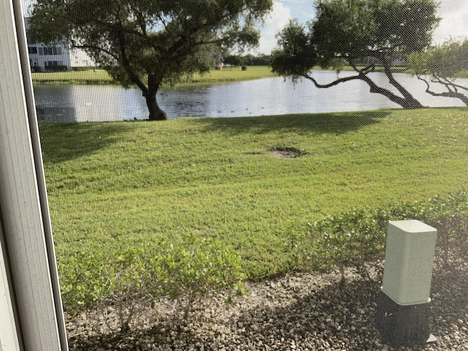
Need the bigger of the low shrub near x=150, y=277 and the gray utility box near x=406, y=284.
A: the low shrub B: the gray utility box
A
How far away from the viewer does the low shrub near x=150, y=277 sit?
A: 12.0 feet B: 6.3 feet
A
